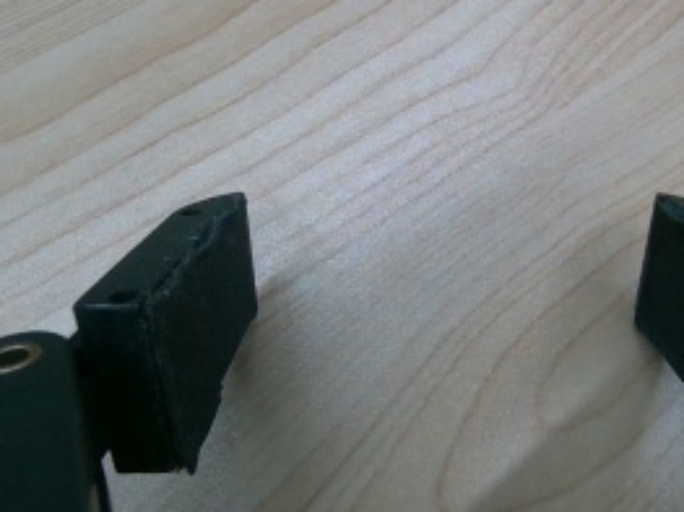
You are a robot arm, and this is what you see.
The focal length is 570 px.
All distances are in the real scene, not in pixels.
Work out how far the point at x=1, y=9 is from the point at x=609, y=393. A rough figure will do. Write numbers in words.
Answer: one hundred sixty-three millimetres
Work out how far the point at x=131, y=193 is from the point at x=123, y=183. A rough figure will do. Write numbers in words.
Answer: three millimetres
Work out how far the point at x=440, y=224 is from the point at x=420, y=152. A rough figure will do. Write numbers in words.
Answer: eighteen millimetres
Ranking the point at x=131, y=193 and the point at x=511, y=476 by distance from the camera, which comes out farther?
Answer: the point at x=131, y=193
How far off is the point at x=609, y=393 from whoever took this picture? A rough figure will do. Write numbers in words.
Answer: ninety-seven millimetres
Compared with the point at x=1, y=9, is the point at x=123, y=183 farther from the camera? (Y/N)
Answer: N
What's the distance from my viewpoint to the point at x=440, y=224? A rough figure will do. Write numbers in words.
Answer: one hundred thirteen millimetres
